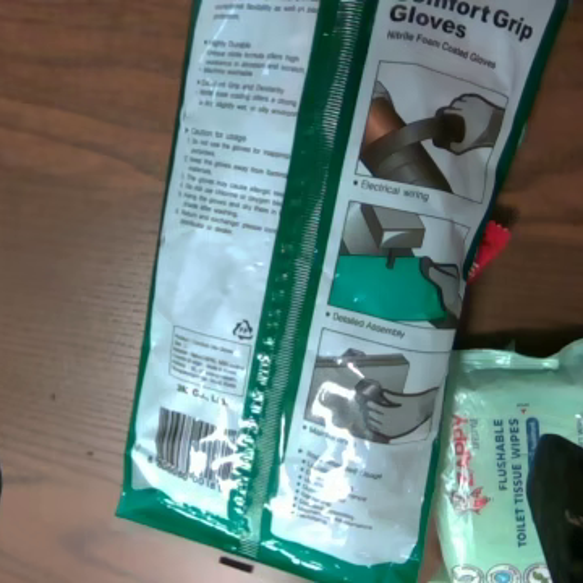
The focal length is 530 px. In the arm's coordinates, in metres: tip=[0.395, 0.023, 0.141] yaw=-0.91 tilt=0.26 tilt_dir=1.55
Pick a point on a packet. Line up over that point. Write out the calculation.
Packet: at (357, 99)
Where the gripper would land: (317, 310)
Error right in the picture: about 0.011 m
Error up in the picture: about 0.075 m
Picture right, in the arm's axes = (cos(yaw), sin(yaw)) = (cos(-0.91), sin(-0.91)) = (0.614, -0.790)
Picture up, in the arm's axes = (-sin(yaw), cos(yaw)) = (0.790, 0.614)
Move = error right * picture right + error up * picture up = 0.011 * (0.614, -0.790) + 0.075 * (0.790, 0.614) = (0.066, 0.037) m
Goal = tip + move = (0.395, 0.023) + (0.066, 0.037) = (0.461, 0.060) m
Distance to move = sqrt(0.066^2 + 0.037^2) = 0.076 m
Lined up before the move (within 0.02 m)? 0.076 >= 0.02, so no
